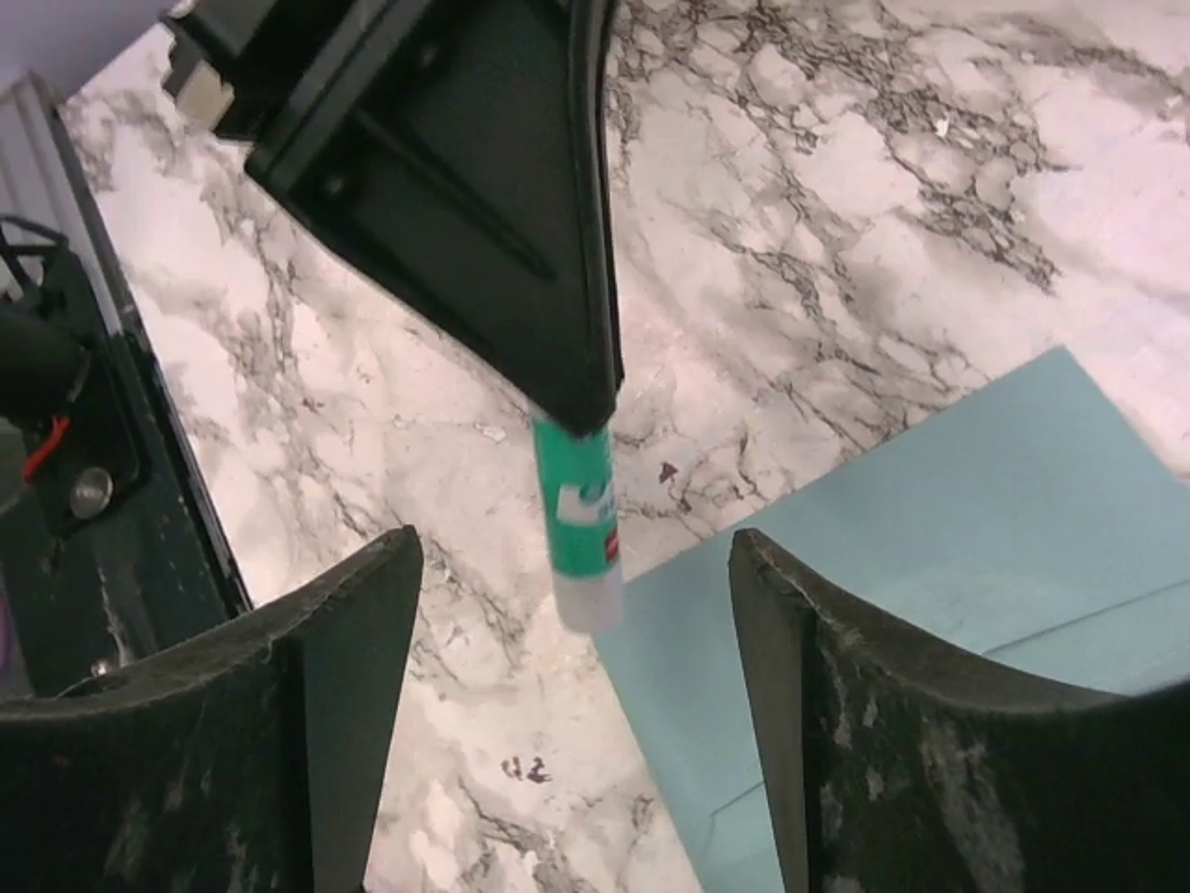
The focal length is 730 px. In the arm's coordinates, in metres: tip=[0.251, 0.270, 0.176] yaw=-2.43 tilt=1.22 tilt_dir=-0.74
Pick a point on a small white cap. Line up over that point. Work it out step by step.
Small white cap: pixel (588, 603)
Where the gripper would land: (708, 622)
Error right in the image ≈ -0.015 m
Error up in the image ≈ -0.005 m, after correcting for the viewing angle (in raw pixels, the point is above the landing spot)
Image right, in the arm's axes = (cos(yaw), sin(yaw)) = (cos(-2.43), sin(-2.43)) = (-0.757, -0.653)
Image up, in the arm's axes = (-sin(yaw), cos(yaw)) = (0.653, -0.757)
Move = error right · image right + error up · image up = -0.015 · (-0.757, -0.653) + (-0.005) · (0.653, -0.757) = (0.008, 0.014) m
Target = tip + move = (0.251, 0.270) + (0.008, 0.014) = (0.259, 0.284) m
Distance to move = √(0.008² + 0.014²) = 0.016 m
Already lined up (within 0.02 m)? 0.016 < 0.02, so yes
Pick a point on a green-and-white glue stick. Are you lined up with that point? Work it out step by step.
Green-and-white glue stick: pixel (571, 464)
Where the gripper would land: (708, 622)
Error right in the image ≈ -0.007 m
Error up in the image ≈ 0.024 m
Image right, in the arm's axes = (cos(yaw), sin(yaw)) = (cos(-2.43), sin(-2.43)) = (-0.757, -0.653)
Image up, in the arm's axes = (-sin(yaw), cos(yaw)) = (0.653, -0.757)
Move = error right · image right + error up · image up = -0.007 · (-0.757, -0.653) + 0.024 · (0.653, -0.757) = (0.021, -0.014) m
Target = tip + move = (0.251, 0.270) + (0.021, -0.014) = (0.272, 0.256) m
Distance to move = √(0.021² + (-0.014)²) = 0.025 m
Lined up (within 0.02 m)? 0.025 ≥ 0.02, so no
